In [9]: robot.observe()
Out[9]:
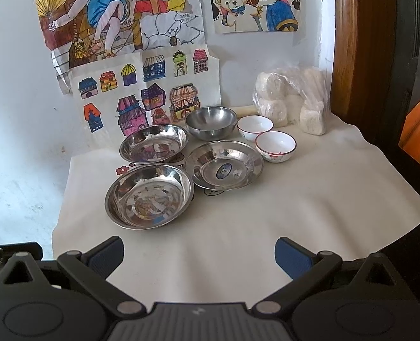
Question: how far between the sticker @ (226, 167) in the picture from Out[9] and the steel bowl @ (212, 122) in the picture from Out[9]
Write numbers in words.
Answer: fifteen centimetres

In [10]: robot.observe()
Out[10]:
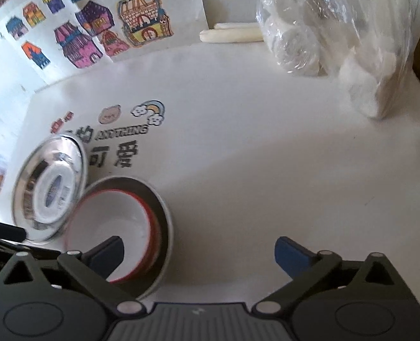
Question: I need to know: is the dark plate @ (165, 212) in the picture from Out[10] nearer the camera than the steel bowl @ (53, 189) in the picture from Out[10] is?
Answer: yes

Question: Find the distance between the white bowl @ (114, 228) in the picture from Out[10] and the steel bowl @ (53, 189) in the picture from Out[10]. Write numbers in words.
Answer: sixteen centimetres

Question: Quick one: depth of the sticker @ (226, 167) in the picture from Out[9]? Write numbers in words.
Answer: fifty centimetres

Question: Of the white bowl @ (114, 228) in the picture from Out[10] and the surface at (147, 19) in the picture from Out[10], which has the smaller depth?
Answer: the white bowl @ (114, 228) in the picture from Out[10]

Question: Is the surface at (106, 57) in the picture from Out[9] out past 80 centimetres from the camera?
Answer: no

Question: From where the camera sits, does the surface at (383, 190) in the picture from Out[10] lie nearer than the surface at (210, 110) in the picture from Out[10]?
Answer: yes

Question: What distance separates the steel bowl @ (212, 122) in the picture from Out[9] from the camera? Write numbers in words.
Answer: fifty-nine centimetres

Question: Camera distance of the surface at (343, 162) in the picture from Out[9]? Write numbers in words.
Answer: forty-eight centimetres

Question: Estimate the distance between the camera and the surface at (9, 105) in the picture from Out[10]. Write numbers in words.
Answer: forty-six centimetres

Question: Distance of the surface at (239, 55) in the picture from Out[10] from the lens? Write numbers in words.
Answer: thirty-two centimetres

